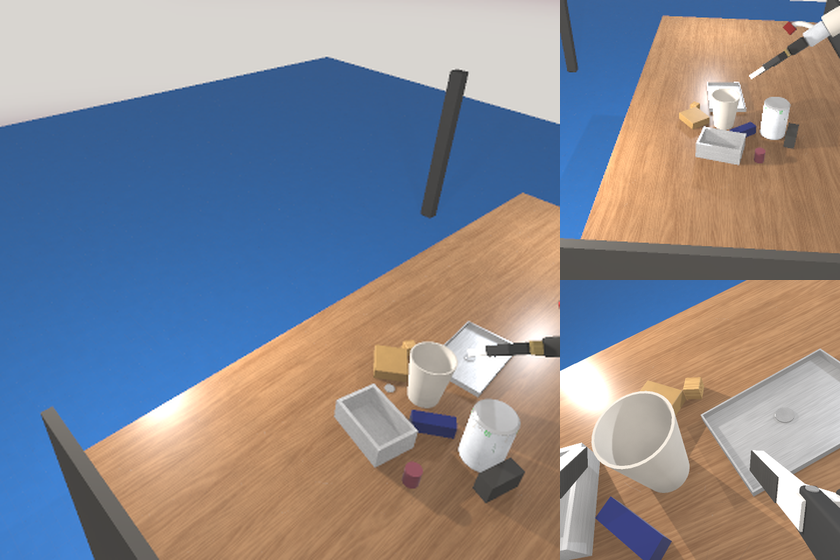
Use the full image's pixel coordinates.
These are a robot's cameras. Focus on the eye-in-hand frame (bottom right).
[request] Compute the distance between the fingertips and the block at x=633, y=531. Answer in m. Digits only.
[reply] 0.153
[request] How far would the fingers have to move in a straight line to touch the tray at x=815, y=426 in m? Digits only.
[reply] 0.219
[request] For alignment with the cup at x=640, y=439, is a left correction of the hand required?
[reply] Yes
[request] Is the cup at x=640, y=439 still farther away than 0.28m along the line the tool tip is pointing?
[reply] No
